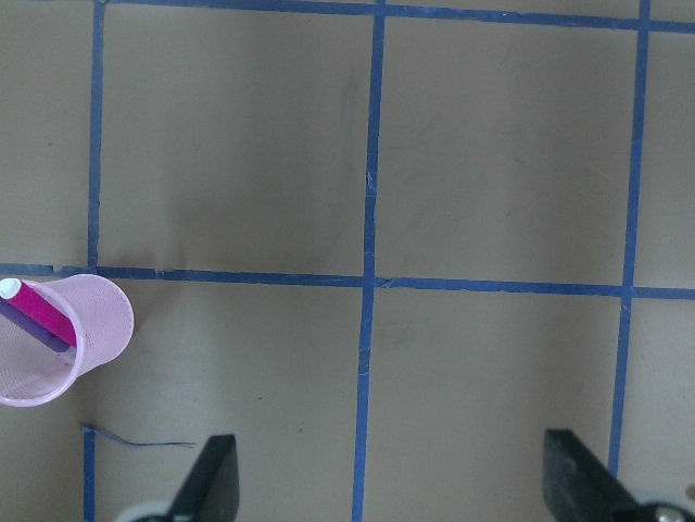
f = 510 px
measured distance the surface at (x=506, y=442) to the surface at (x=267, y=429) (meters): 0.222
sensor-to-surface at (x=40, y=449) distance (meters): 0.459
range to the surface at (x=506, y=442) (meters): 0.470
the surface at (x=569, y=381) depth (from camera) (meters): 0.468
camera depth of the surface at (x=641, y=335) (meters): 0.467
